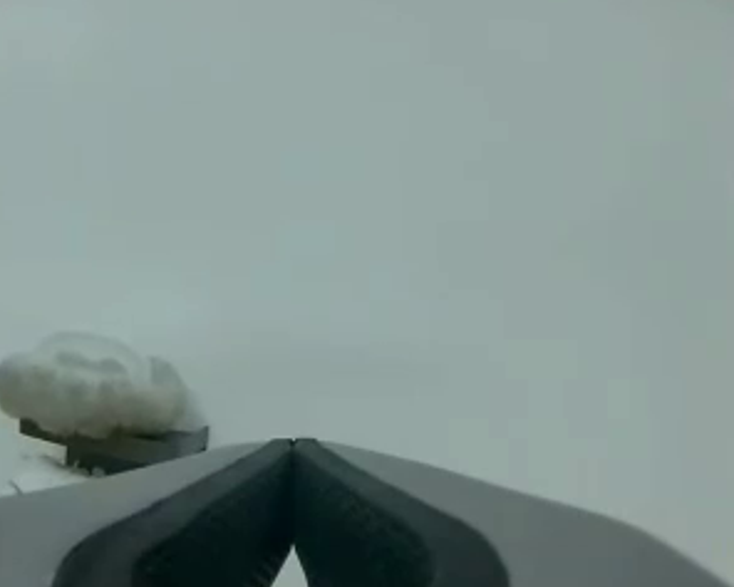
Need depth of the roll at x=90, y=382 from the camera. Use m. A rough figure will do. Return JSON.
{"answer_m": 0.26}
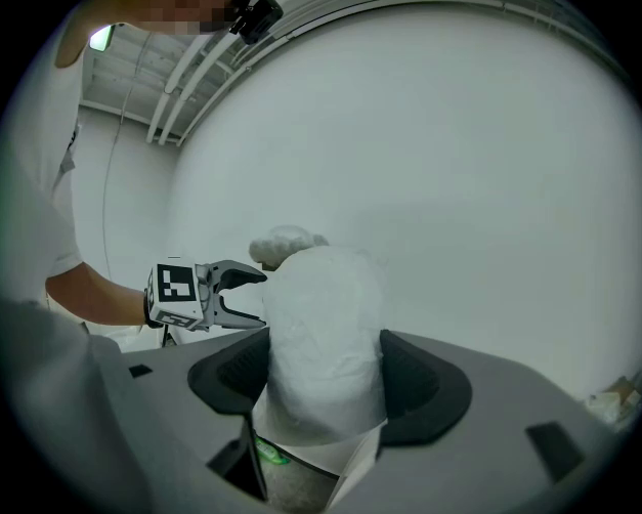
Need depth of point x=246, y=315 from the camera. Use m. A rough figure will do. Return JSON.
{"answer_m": 0.24}
